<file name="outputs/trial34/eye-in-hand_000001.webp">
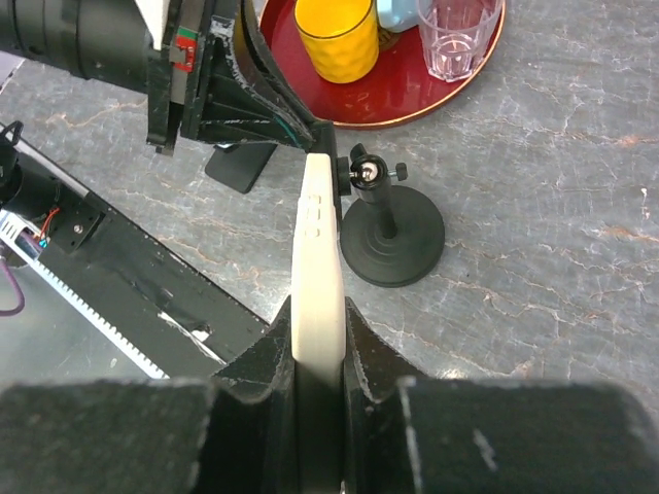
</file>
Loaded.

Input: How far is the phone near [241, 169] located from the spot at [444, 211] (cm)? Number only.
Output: 25.0
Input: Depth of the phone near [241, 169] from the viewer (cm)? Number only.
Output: 50.2
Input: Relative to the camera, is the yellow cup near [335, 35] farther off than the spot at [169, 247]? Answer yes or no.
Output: No.
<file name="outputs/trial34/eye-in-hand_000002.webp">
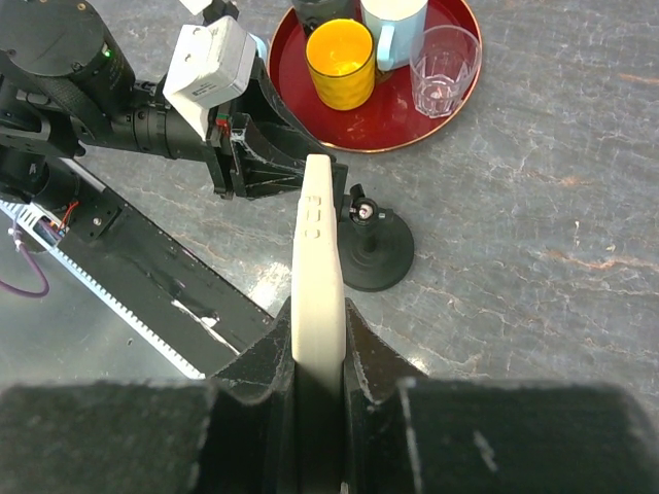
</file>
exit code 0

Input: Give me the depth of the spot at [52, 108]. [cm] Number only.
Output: 29.3
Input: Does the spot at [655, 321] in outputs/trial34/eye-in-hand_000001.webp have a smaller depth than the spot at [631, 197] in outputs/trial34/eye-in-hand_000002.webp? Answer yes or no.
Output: Yes.
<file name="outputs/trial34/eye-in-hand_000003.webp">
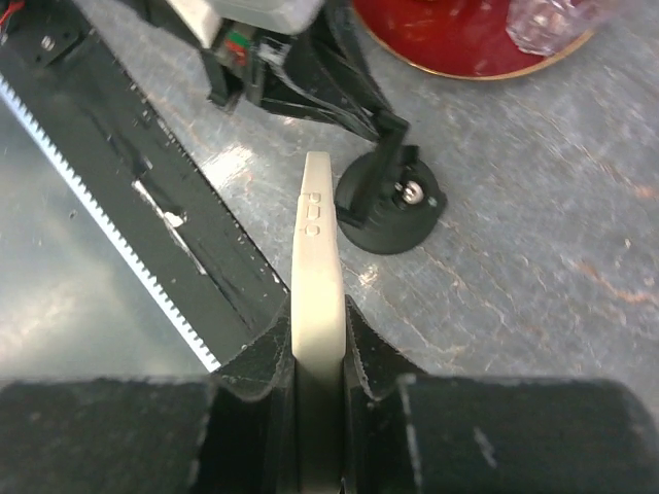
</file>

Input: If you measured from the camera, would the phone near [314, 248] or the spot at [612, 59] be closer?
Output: phone near [314, 248]
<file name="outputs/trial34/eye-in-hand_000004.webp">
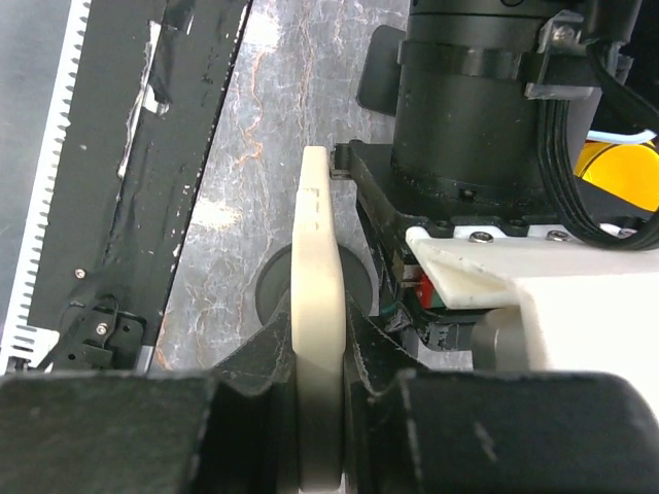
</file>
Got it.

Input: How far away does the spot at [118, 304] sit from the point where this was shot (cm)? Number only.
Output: 37.0
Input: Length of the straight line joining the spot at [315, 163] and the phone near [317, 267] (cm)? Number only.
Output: 8.3
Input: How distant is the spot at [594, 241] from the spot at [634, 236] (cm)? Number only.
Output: 0.7
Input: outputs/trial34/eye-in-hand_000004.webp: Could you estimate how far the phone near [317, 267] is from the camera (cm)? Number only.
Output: 10.1
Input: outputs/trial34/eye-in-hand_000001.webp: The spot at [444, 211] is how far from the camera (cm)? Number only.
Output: 43.7
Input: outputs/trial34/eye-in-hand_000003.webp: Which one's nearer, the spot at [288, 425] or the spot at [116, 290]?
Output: spot at [288, 425]
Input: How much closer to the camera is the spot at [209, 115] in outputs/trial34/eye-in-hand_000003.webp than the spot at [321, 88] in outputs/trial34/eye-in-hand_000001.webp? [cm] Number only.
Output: 6.7
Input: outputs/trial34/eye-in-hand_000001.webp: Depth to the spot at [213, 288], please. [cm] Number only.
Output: 47.7
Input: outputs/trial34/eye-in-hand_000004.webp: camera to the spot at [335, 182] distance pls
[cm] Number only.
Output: 37.4
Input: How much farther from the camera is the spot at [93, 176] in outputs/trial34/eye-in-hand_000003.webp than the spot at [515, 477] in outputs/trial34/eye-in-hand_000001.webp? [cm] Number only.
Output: 41.8
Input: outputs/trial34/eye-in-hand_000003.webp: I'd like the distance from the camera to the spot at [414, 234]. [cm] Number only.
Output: 41.9
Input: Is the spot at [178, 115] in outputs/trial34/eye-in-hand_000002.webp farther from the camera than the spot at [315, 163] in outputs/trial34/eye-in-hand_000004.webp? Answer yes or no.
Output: Yes.
